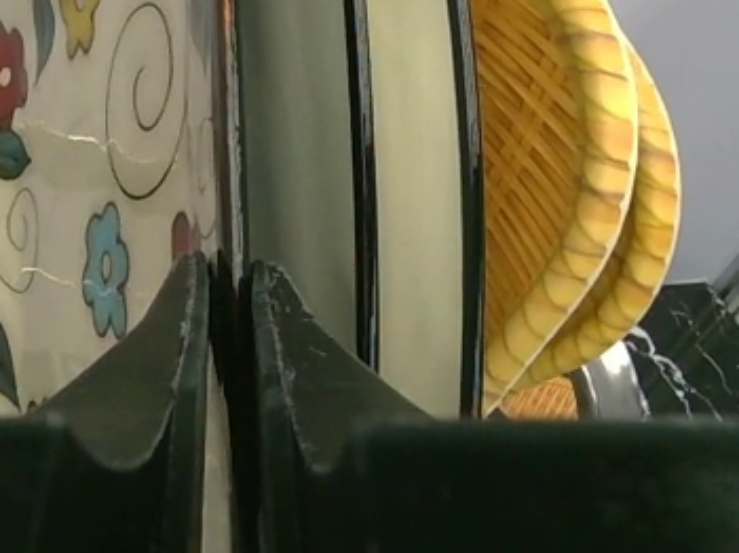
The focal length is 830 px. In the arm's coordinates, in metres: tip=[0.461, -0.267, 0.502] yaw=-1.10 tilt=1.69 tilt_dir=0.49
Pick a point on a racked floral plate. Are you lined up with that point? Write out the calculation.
Racked floral plate: pixel (96, 146)
Where the gripper would land if it went straight down: (241, 283)
Gap right in the picture ≈ -0.036 m
Gap up in the picture ≈ 0.070 m
Picture right, in the arm's axes = (cos(yaw), sin(yaw)) = (cos(-1.10), sin(-1.10)) = (0.454, -0.891)
Picture up, in the arm's axes = (-sin(yaw), cos(yaw)) = (0.891, 0.454)
Move = gap right × picture right + gap up × picture up = -0.036 × (0.454, -0.891) + 0.070 × (0.891, 0.454) = (0.046, 0.064) m
Target = tip + move = (0.461, -0.267) + (0.046, 0.064) = (0.507, -0.203) m
Length of the move = √(0.046² + 0.064²) = 0.079 m
Lined up (within 0.02 m)? 0.079 ≥ 0.02, so no
